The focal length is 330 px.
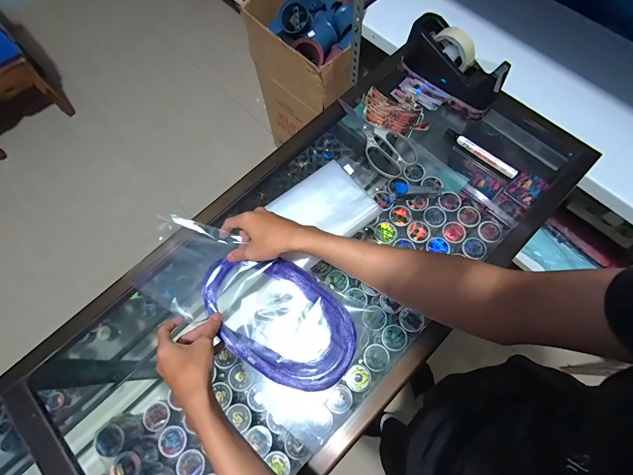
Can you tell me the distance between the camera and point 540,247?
100.8 centimetres

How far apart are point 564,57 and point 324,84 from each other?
2.229 feet

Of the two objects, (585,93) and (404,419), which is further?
(404,419)

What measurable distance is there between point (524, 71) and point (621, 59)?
10.91 inches

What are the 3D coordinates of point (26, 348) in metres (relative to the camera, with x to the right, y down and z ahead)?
(-1.794, 0.689, 2.021)

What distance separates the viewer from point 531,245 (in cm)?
101.9

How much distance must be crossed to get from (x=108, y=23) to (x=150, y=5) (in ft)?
1.14

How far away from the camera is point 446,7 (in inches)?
32.46

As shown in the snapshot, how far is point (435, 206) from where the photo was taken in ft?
2.67

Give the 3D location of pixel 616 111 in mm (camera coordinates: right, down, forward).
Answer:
(648, -273, 705)

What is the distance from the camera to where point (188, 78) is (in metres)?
2.08

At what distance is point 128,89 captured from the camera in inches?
92.72

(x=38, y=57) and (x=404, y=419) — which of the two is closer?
(x=404, y=419)

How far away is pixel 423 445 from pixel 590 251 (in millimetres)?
890

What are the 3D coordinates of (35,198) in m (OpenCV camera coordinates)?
(-1.866, -0.261, 2.169)

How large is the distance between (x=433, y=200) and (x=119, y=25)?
230.1 centimetres

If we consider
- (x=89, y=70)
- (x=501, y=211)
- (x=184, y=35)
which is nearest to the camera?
(x=501, y=211)

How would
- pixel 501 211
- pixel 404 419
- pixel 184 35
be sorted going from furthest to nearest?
pixel 184 35, pixel 404 419, pixel 501 211

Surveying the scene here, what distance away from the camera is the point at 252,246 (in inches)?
18.12

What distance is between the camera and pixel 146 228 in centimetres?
257.0

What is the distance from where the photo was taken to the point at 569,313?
276 mm

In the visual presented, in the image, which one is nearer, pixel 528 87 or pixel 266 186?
pixel 528 87

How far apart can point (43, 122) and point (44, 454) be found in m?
2.47
